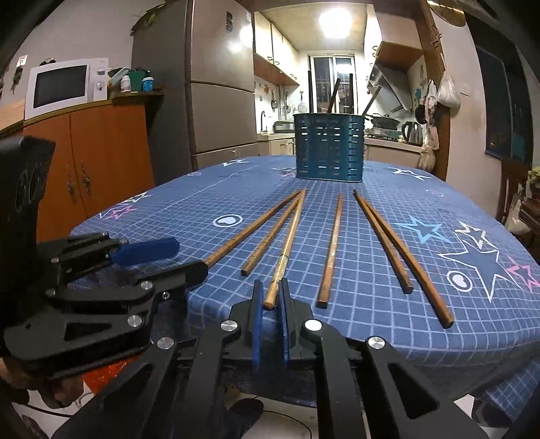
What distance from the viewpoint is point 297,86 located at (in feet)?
9.298

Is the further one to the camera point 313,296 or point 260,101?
point 260,101

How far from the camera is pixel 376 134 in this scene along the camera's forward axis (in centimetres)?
173.2

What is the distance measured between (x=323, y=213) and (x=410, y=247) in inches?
4.57

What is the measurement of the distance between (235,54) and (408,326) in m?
1.335

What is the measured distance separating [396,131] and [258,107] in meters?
1.770

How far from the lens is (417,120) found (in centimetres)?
102.0

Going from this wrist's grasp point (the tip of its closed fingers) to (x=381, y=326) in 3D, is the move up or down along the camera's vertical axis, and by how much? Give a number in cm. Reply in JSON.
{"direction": "down", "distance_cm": 1.9}

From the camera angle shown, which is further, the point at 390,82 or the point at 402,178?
the point at 390,82

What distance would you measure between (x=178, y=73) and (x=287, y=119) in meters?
2.787

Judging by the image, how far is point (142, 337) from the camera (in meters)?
0.067

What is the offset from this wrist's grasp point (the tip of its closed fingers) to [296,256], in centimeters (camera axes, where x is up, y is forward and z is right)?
(1.5, 4.4, 2.2)

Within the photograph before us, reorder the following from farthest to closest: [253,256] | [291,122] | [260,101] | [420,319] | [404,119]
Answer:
1. [291,122]
2. [260,101]
3. [404,119]
4. [253,256]
5. [420,319]

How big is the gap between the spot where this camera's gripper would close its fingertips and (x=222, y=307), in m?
0.033

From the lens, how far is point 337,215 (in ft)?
0.761

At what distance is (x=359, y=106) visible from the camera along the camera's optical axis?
2716 millimetres

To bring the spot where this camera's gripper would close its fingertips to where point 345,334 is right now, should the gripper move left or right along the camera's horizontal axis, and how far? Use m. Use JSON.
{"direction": "right", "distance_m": 0.040}

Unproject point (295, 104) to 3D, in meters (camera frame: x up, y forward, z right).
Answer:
(2.100, 2.987, 0.448)

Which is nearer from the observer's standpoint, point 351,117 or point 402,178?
point 351,117

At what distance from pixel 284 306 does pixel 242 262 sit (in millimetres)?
75

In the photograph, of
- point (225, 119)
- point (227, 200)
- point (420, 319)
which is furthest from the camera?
point (225, 119)

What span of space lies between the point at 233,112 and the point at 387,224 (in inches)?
41.84

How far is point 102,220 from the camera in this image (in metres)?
0.294

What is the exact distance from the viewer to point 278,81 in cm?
253.8

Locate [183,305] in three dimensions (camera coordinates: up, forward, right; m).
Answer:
(-0.051, 0.129, -0.059)

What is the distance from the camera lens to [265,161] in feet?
2.250

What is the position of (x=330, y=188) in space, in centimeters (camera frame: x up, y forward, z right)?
(7.4, 35.3, 10.9)
